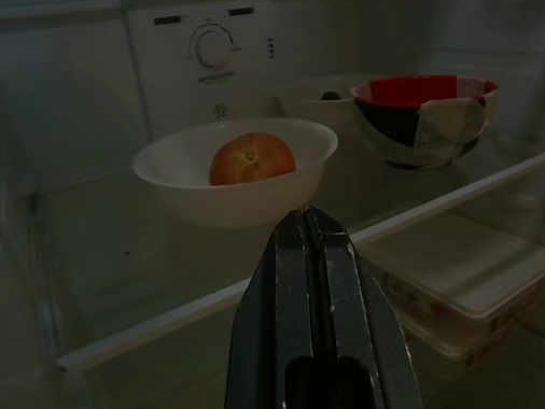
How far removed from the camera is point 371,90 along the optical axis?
438mm

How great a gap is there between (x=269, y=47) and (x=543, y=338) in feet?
1.573

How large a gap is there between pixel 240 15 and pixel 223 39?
0.035m

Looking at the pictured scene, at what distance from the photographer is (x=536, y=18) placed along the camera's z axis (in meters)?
0.416

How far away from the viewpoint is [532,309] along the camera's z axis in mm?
485

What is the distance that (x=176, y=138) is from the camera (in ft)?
1.335

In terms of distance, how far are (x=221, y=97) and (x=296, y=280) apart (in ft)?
1.586

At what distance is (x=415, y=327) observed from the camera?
0.487 metres

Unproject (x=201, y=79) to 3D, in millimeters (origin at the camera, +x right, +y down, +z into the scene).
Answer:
(-84, -149, 516)

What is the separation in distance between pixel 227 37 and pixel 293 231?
46.6cm

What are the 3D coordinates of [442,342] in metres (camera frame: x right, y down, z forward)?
(0.177, 0.144, 0.460)

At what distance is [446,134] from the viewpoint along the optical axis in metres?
0.369

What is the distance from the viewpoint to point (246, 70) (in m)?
0.535

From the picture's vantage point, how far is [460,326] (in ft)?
1.464

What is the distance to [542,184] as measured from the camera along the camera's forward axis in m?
0.464

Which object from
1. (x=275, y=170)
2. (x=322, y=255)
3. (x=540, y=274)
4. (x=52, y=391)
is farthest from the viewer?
(x=540, y=274)

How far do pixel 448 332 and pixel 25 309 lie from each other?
40.2cm

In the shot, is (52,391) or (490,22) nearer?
(52,391)

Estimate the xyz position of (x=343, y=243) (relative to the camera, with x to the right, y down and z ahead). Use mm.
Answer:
(14, 8, 87)

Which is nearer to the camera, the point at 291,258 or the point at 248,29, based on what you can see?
the point at 291,258

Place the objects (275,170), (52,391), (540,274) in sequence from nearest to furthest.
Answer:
(52,391)
(275,170)
(540,274)

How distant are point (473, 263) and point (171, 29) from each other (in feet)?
1.378

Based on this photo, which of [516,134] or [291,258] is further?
[516,134]
